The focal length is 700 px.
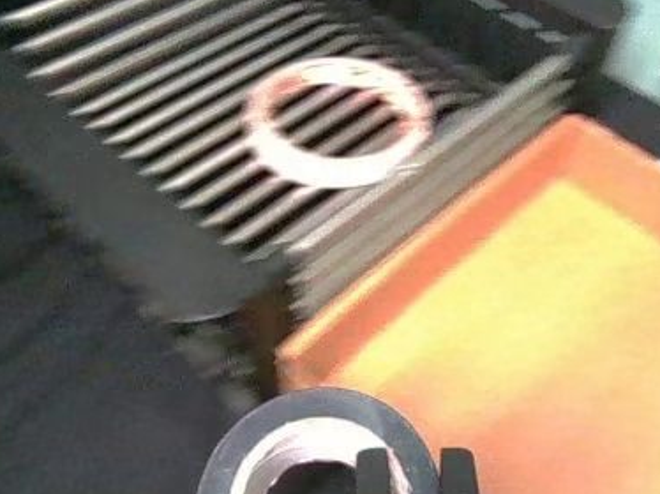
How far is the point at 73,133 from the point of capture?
0.26m

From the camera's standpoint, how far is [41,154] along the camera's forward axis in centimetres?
25.7

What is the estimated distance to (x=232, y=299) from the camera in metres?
0.21

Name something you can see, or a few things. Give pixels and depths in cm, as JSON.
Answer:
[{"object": "brown box", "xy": [652, 357], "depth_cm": 29.5}]

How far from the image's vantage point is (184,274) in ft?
0.72

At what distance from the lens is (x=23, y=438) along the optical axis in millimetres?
279

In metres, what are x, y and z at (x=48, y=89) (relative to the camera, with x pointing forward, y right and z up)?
(0.282, -0.109, 0.062)

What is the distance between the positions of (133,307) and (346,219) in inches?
4.82

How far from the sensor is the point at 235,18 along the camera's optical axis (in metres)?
0.43

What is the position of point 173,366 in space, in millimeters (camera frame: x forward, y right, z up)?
(298, -65, -50)

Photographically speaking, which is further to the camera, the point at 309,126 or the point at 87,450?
the point at 309,126

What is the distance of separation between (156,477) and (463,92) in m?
0.26

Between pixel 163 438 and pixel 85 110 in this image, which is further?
pixel 85 110

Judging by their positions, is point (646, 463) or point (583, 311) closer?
point (646, 463)

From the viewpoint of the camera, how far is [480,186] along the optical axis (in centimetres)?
31.0

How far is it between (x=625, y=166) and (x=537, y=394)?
0.418 feet

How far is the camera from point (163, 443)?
0.28 m
